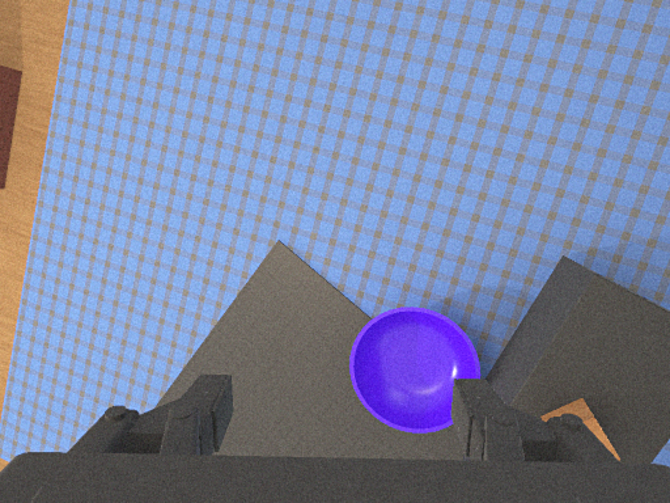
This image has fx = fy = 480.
(1) How much distance separates the camera from the bowl at (x=411, y=367)?
Solution: 368mm
(2) Determine whether the spot at pixel (x=295, y=388) is positioned farther from the camera than the box at (x=593, y=359).
Solution: yes
(3) Order the spot at pixel (x=225, y=11) and the spot at pixel (x=641, y=118) by distance to the camera: which is closest?
Solution: the spot at pixel (x=641, y=118)
(4) Give me the depth of the spot at pixel (x=115, y=376).
Solution: 446mm
(5) The spot at pixel (x=431, y=335): more than 200mm from the lens or not?
Solution: yes
